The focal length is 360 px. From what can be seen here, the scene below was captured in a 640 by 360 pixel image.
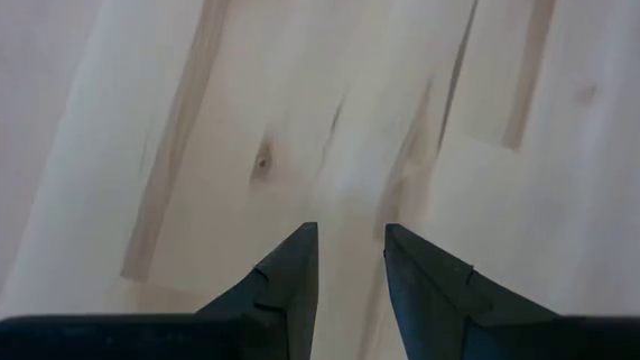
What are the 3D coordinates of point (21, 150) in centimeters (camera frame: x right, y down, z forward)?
(-13.2, -1.3, 15.9)

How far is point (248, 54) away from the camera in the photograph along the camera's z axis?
0.17 metres

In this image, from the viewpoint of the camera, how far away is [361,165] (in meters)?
0.18

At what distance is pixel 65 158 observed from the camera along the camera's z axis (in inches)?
6.34

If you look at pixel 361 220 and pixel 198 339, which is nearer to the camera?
pixel 198 339

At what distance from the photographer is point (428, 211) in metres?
0.18

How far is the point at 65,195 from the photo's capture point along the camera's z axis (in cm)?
16.1

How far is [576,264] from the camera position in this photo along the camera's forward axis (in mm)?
195

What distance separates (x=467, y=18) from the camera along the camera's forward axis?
0.19 m

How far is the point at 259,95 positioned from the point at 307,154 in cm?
3.6

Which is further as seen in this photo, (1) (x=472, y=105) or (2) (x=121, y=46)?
(1) (x=472, y=105)

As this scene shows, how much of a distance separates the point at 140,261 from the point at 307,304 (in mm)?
118

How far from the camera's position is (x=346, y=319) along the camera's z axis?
0.18 metres

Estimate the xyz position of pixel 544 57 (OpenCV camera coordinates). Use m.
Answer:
(0.122, -0.067, 0.195)

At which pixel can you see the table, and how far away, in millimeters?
(294, 104), 176 millimeters

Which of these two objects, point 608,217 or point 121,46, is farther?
point 608,217

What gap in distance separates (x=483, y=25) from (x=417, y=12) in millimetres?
37

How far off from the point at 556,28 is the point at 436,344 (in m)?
0.20
